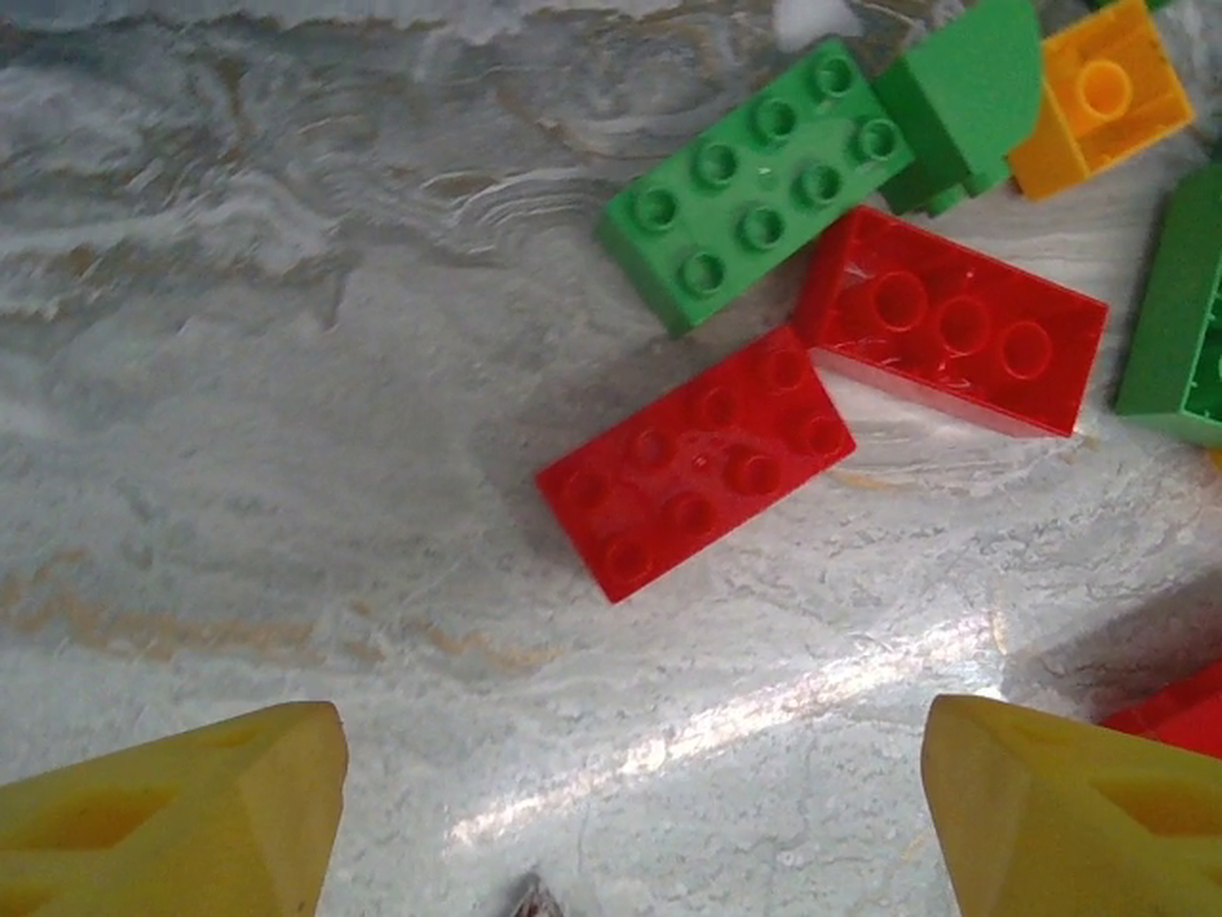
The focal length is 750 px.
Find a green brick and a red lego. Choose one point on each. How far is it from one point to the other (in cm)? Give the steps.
Green brick: at (755, 182), depth ~ 15.7 cm
Red lego: at (697, 459), depth ~ 15.5 cm
Offset in the image plane ~ 5.9 cm
Depth offset = 15.7 - 15.5 = 0.2 cm
Distance = sqrt(offset in the image plane**2 + depth offset**2) = sqrt(5.9**2 + 0.2**2) = 5.9 cm
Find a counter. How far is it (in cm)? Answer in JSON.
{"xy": [287, 383], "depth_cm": 16.2}
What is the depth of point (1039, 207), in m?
0.189
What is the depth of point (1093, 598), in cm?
19.3
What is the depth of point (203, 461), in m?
0.160
